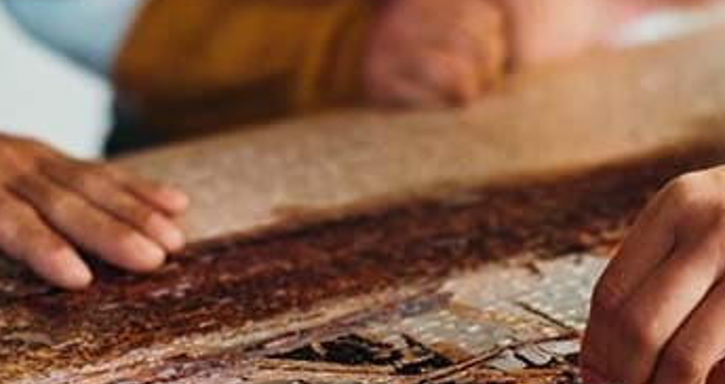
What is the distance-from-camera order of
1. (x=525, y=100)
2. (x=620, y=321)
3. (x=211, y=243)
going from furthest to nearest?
(x=525, y=100) → (x=211, y=243) → (x=620, y=321)

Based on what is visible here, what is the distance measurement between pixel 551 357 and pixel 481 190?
0.26m

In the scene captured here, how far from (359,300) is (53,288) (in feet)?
0.63

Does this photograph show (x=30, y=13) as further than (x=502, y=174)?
Yes

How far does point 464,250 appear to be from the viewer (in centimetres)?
128

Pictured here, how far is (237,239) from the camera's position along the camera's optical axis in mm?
1315

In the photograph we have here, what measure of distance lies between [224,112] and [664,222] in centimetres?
68

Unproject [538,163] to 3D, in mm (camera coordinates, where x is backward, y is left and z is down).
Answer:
(-1418, -123, -20)

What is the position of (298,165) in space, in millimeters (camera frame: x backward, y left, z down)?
(-1430, 45, -18)

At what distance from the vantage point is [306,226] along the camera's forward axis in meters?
1.33

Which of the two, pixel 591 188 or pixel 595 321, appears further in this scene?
pixel 591 188

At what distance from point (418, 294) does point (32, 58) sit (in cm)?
150

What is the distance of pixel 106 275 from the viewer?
1.26 meters

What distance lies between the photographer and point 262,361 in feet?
3.73

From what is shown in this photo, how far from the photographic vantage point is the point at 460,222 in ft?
4.33

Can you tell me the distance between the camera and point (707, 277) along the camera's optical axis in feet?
3.48

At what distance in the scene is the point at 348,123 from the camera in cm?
151

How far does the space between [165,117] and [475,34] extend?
303 millimetres

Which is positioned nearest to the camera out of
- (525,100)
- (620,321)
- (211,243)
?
(620,321)

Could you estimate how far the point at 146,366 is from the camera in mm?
1141

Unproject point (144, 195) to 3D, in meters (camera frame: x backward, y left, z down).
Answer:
(-1.32, 0.14, 0.00)

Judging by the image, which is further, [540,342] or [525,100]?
[525,100]

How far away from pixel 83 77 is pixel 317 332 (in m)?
1.55
